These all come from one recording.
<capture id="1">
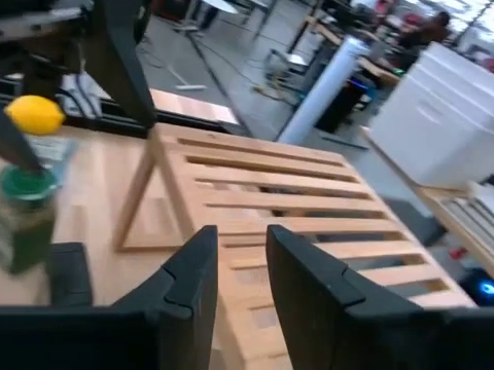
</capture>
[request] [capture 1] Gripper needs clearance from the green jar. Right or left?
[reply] Right
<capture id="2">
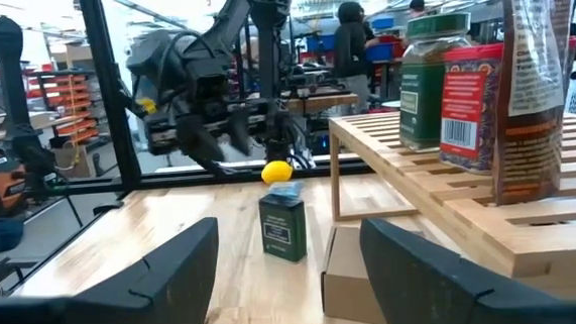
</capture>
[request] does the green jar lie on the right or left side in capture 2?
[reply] Right
